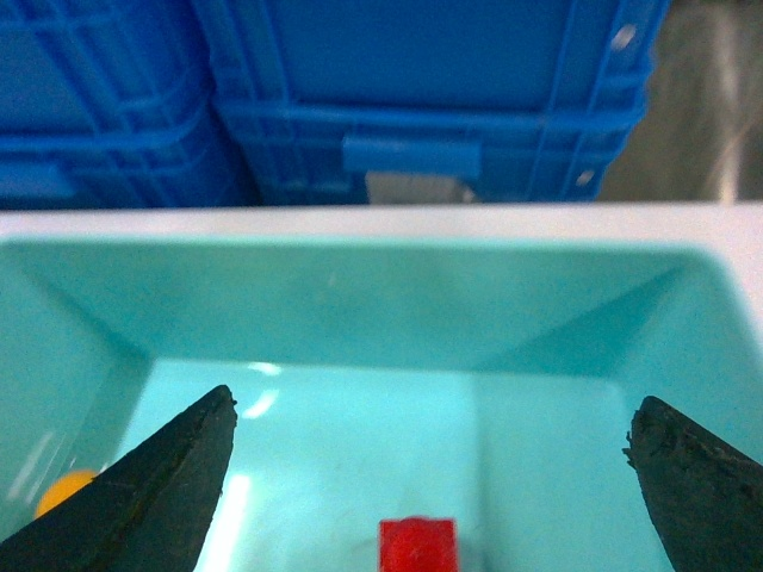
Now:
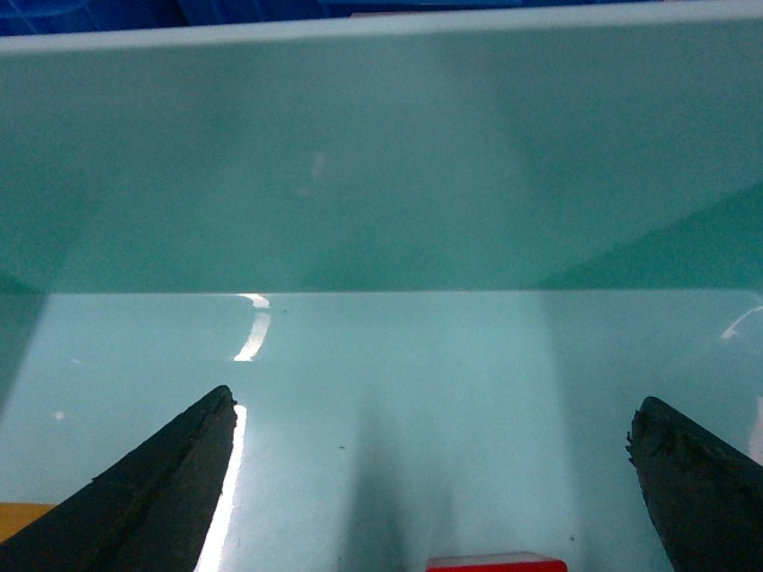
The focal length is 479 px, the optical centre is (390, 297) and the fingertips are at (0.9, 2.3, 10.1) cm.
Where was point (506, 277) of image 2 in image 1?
[449, 364]
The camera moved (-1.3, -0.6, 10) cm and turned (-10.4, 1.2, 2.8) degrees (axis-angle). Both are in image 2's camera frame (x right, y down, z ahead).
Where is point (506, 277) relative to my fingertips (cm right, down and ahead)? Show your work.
Same point in image 1: (449, 364)
Lens distortion: small
Corrected for the turn = (449, 364) rotated by (10.4, -1.2, -2.8) degrees = (439, 274)
Parallax in x = 439 - 506 = -67 px
Pixels from centre = 439 - 390 = 49 px
Depth = (focal length × move right - pixels from centre × move ahead) / parallax = (479 × (-1.3) - 49 × 10) / (-67) = (-622.7 - 490) / (-67) = -1112.7 / (-67) = 16.6 cm
Right of the camera = (x - centre x) × depth / focal length = (506 - 390) × 16.6 / 479 = 4.0 cm
Down from the camera = (y - centre y) × depth / focal length = (277 - 297) × 16.6 / 479 = -0.7 cm
From the fingertips = (right, down, depth) - fingertips = (4.0, -0.7, 16.6) - (0.9, 2.3, 10.1) = (3.1, -3.0, 6.5) cm
Between the fingers? no
